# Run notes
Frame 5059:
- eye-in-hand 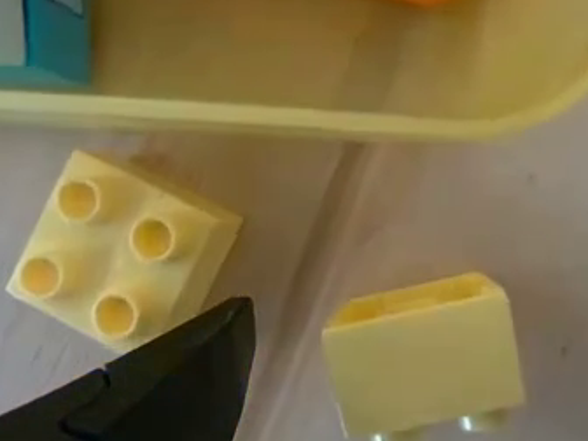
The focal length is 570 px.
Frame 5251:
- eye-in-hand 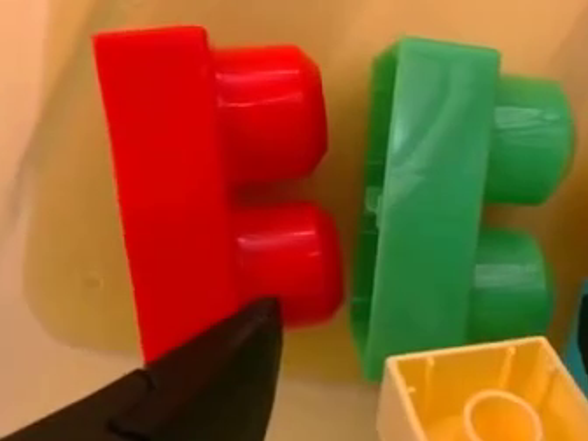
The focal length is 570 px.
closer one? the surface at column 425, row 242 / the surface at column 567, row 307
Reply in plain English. That's the surface at column 425, row 242.
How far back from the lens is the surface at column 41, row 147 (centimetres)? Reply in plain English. Approximately 14.2 cm.
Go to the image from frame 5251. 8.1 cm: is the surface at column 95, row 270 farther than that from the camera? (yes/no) yes
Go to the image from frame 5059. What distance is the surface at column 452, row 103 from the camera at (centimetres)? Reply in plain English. I'd say 12.2 cm.
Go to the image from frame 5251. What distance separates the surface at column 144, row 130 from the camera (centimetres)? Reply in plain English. Roughly 10.5 cm.
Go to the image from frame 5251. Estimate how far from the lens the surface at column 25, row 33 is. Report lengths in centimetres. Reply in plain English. Depth: 13.9 cm.
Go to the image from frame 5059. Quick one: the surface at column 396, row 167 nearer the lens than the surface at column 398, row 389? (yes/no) no
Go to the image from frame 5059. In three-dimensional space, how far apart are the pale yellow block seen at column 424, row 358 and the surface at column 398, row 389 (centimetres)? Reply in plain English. Straight line: 0.7 cm.
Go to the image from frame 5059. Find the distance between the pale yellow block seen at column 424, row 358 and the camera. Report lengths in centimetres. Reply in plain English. 9.3 cm.
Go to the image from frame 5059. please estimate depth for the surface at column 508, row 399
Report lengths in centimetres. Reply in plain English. Estimated at 9.0 cm.
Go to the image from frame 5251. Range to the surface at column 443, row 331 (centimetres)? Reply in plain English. Roughly 10.4 cm from the viewpoint.
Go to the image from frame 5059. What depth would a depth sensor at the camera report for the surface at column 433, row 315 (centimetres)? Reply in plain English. About 9.3 cm.
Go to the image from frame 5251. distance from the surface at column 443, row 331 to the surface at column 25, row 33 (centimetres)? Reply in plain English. Somewhere around 11.4 cm.
